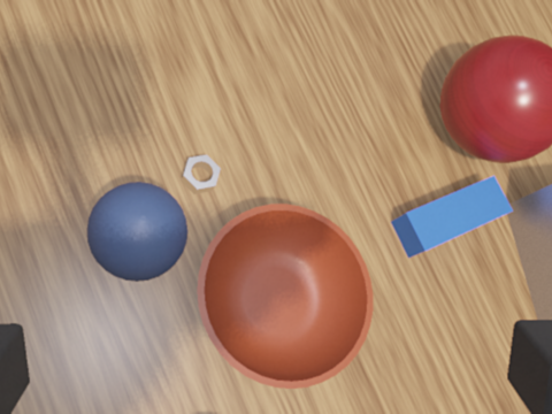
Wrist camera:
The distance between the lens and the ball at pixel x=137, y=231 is 9.9 inches.
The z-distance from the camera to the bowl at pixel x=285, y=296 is 11.9 inches.
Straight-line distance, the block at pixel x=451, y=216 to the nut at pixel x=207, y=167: 5.0 inches.
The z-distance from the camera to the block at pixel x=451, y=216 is 12.9 inches.
